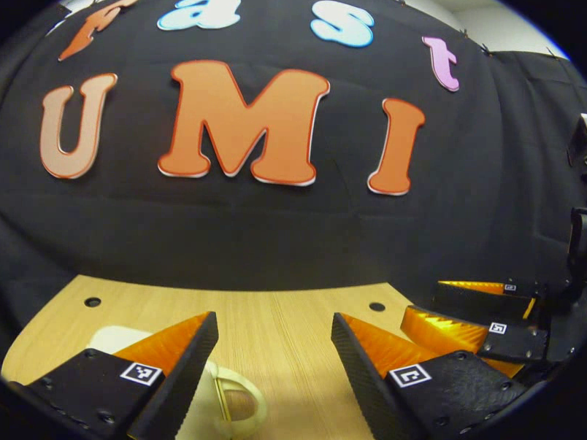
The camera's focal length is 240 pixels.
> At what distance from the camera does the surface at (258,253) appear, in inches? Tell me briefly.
The surface at (258,253) appears at a camera distance of 23.5 in.
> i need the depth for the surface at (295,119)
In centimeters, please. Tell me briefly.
The estimated depth of the surface at (295,119) from the camera is 48.0 cm.
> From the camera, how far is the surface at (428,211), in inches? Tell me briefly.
The camera sees the surface at (428,211) at a depth of 26.5 in.
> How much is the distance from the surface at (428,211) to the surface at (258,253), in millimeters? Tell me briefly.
The estimated distance from the surface at (258,253) to the surface at (428,211) is 554 mm.
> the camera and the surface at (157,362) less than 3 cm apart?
no
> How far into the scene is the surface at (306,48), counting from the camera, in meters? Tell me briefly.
The surface at (306,48) sits 0.427 m from the camera.
